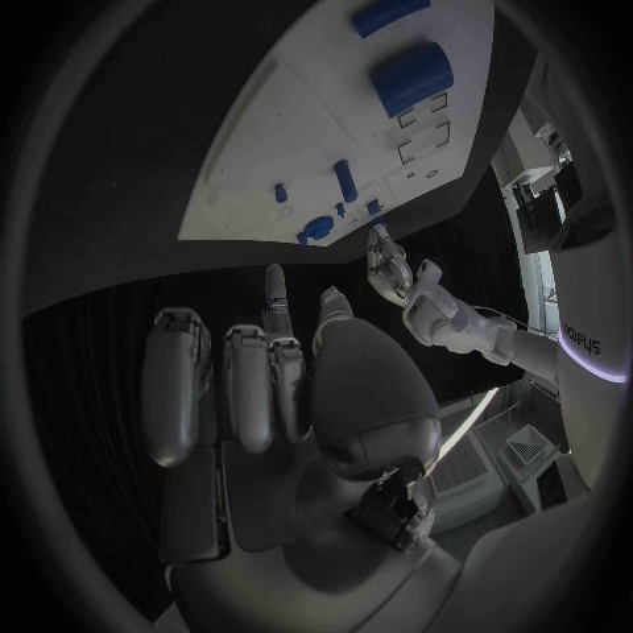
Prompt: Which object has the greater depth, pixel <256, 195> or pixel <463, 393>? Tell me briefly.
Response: It would be pixel <463, 393>.

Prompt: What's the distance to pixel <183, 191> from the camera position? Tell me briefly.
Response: Looks like 143 millimeters.

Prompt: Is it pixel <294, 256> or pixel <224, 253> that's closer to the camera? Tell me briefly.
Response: Pixel <224, 253> is in front.

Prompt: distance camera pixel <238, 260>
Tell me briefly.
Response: Pixel <238, 260> sits about 371 millimeters away.

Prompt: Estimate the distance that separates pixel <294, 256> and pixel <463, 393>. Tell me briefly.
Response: Close to 1387 millimeters.

